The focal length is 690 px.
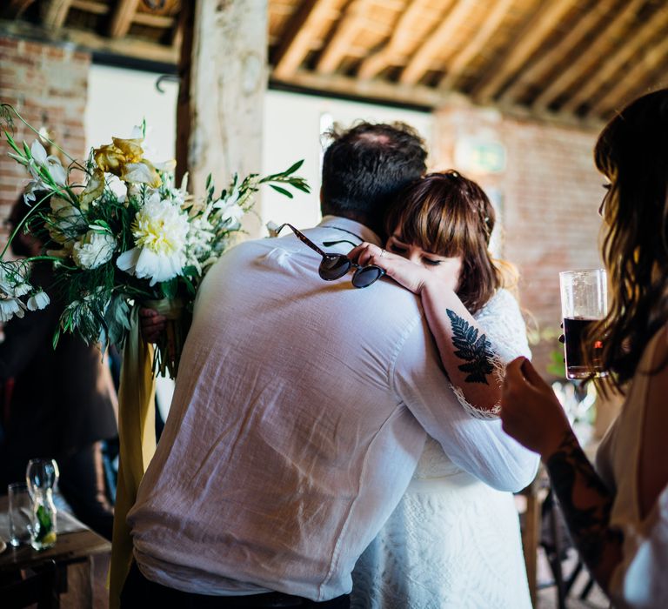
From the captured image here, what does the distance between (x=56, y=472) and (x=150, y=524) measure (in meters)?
0.98

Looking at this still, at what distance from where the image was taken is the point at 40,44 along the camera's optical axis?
4715 millimetres

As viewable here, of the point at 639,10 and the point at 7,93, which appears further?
the point at 639,10

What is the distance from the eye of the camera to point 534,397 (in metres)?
0.95

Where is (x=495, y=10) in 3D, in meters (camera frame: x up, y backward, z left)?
(2.37, -5.56, -1.30)

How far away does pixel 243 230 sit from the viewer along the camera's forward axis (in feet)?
6.64

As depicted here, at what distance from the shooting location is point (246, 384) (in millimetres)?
1225

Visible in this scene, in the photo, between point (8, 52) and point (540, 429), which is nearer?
point (540, 429)

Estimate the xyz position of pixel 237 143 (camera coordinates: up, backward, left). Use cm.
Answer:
(55, -237, 33)

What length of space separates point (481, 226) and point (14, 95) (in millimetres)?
4140

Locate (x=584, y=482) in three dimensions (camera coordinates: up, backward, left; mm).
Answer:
(-226, -879, -318)

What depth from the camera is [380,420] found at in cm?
116

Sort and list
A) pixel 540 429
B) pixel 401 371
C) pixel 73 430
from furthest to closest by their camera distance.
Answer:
pixel 73 430 > pixel 401 371 > pixel 540 429

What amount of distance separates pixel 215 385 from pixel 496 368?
0.50 metres

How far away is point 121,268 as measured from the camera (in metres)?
1.50

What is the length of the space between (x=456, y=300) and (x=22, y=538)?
5.10 ft

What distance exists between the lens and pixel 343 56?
5883 mm

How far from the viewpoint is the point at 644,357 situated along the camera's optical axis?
82 centimetres

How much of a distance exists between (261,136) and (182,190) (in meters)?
0.87

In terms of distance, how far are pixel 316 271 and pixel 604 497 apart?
608 millimetres

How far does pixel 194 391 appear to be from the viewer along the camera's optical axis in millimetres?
1267

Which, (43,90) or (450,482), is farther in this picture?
(43,90)

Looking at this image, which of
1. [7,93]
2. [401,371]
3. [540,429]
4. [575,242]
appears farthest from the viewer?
[575,242]
